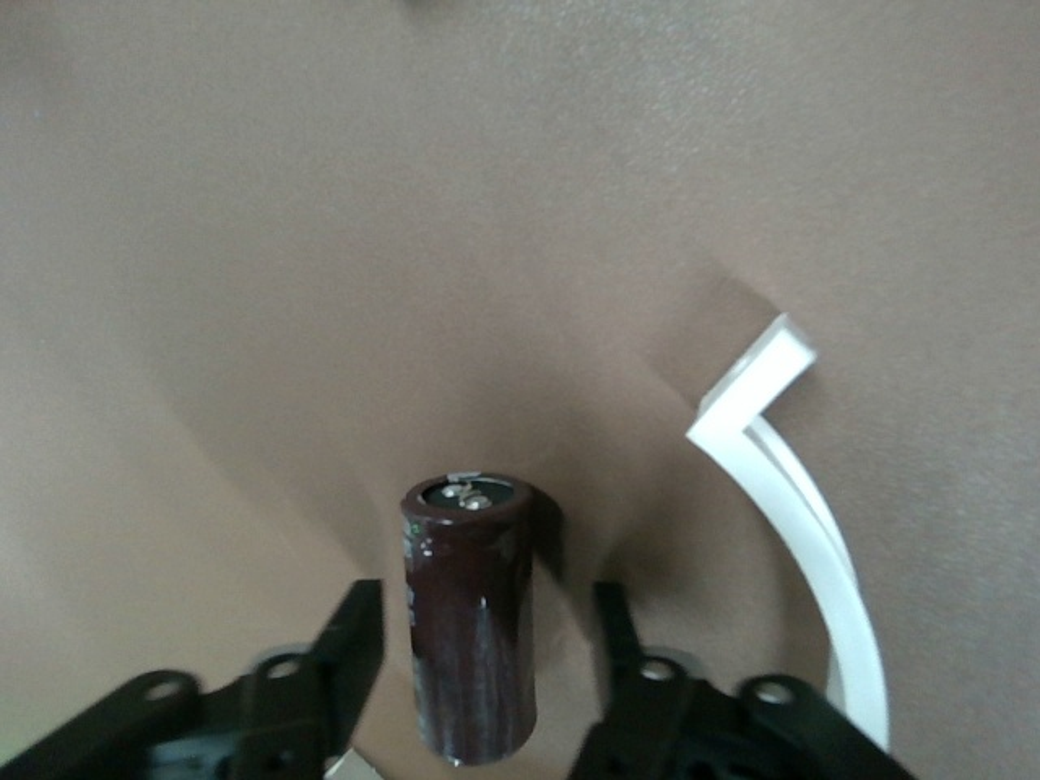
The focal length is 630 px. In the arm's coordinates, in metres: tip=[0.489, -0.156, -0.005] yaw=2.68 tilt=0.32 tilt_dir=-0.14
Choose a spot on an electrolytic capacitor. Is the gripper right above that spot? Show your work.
Electrolytic capacitor: pixel (472, 636)
Spot straight below the gripper: (485, 634)
Gap right in the image ≈ 0.009 m, ignoring height (the point only appears left of the landing spot because of the viewpoint)
Gap up in the image ≈ 0.019 m
Image right, in the arm's axes = (cos(yaw), sin(yaw)) = (cos(2.68), sin(2.68)) = (-0.895, 0.445)
Image up, in the arm's axes = (-sin(yaw), cos(yaw)) = (-0.445, -0.895)
Move = gap right × image right + gap up × image up = 0.009 × (-0.895, 0.445) + 0.019 × (-0.445, -0.895) = (-0.017, -0.013) m
Goal = tip + move = (0.489, -0.156) + (-0.017, -0.013) = (0.472, -0.169) m
Length of the move = √((-0.017)² + (-0.013)²) = 0.021 m
Lined up (within 0.02 m)? 0.021 ≥ 0.02, so no
